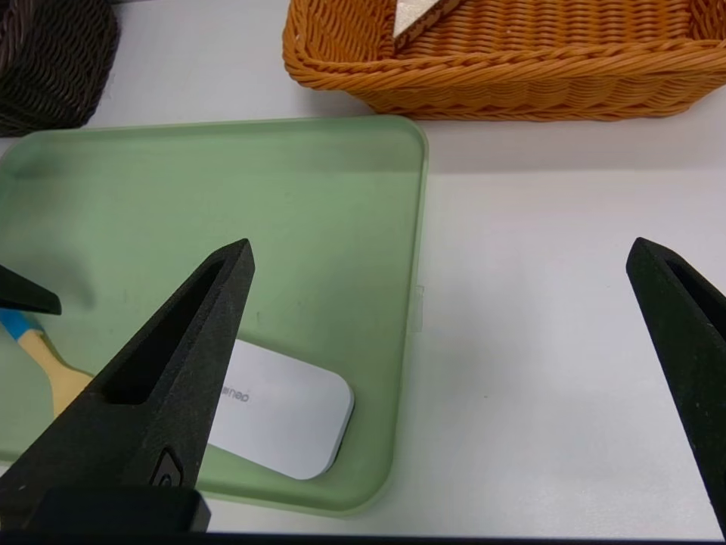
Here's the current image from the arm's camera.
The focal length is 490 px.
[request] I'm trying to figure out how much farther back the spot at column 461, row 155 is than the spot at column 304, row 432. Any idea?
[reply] 76 millimeters, approximately.
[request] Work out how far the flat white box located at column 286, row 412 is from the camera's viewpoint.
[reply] Roughly 280 millimeters from the viewpoint.
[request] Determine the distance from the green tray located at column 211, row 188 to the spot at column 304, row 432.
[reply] Estimated: 214 millimeters.
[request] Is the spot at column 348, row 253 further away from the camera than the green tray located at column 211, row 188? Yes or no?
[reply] No.
